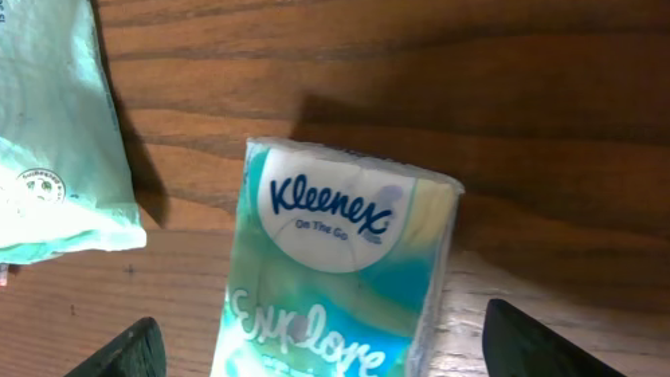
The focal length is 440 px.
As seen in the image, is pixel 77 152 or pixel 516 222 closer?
pixel 516 222

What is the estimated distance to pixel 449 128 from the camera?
0.116 metres

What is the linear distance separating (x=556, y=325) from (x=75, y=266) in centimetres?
17.0

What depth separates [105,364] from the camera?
2.81 inches

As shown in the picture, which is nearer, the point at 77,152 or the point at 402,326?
the point at 402,326

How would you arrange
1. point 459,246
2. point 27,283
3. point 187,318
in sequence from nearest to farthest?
point 459,246
point 187,318
point 27,283

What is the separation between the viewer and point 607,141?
0.344ft

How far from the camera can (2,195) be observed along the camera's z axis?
127 millimetres

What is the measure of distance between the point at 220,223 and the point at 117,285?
55 mm

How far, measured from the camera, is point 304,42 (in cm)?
12.8

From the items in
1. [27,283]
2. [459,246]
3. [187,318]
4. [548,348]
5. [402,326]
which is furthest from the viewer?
[27,283]

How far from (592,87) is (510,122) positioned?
1.9 centimetres

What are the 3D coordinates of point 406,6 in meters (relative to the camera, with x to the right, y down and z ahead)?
(0.019, -0.049, 0.118)

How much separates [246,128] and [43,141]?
64 millimetres

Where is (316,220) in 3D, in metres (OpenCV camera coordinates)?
(-0.004, 0.007, 0.099)

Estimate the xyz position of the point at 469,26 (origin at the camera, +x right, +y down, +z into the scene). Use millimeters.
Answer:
(34, -41, 113)

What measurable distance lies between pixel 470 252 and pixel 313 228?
4.5 centimetres

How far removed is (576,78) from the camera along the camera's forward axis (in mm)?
106

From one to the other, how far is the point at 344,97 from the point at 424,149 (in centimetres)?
2.7

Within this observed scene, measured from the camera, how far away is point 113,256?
6.35 inches

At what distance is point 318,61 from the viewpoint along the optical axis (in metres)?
0.127

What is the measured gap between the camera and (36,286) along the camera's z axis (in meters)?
0.178

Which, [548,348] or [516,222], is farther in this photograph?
[516,222]
